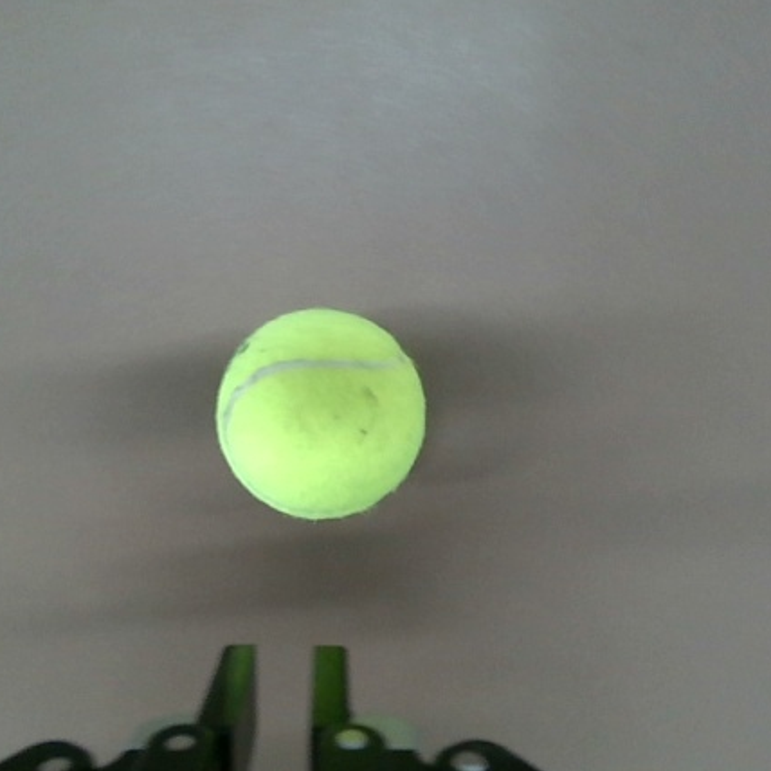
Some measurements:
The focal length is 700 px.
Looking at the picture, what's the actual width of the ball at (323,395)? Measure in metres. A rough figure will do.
Just about 0.06 metres.
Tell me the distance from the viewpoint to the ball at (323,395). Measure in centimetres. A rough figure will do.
Looks like 19 centimetres.
